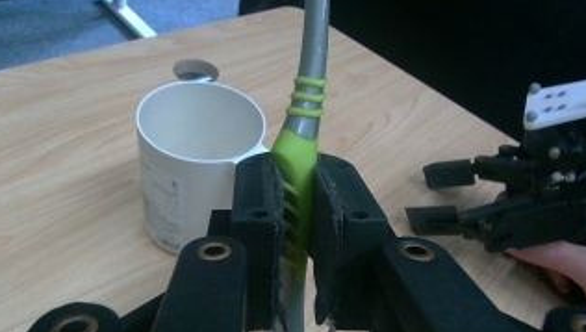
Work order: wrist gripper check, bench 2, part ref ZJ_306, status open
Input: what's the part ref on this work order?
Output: The part ref is ZJ_306.
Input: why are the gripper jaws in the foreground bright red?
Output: They aren't red, the jaws in the foreground are black.
Input: Roughly how far is the white mug at (x=195, y=171) from the point at (x=433, y=47) in the actual scene, in cm? Round it.
Output: 125 centimetres
Input: What depth would a depth sensor at the camera report for the spot at (x=301, y=153), in cm? Round it.
Output: 10 centimetres
Input: Find the distance between the white mug at (x=195, y=171) and the camera. Use cm. Round it.
Output: 21 centimetres
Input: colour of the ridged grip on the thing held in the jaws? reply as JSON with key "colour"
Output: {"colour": "lime green"}
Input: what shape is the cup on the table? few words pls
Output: Cylindrical, open at the top
